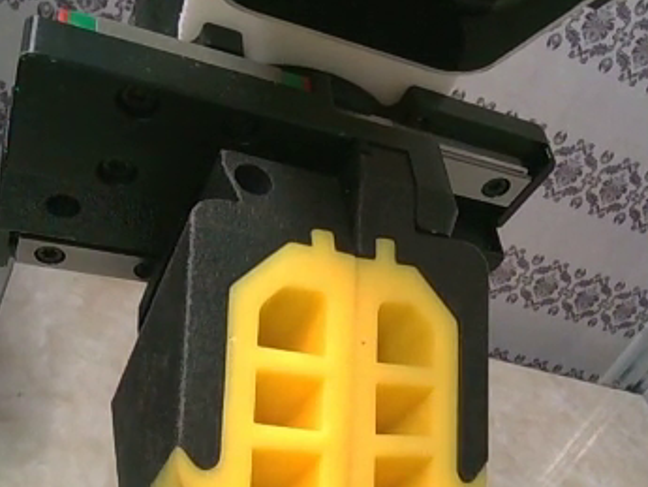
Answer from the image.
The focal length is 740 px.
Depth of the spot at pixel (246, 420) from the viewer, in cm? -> around 9.7 cm
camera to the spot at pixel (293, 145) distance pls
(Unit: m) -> around 0.123 m
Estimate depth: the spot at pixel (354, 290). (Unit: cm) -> around 11.2 cm
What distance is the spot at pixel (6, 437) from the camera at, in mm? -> around 469 mm
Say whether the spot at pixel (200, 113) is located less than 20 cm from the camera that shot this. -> yes
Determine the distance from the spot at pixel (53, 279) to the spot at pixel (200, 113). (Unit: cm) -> around 54.7 cm
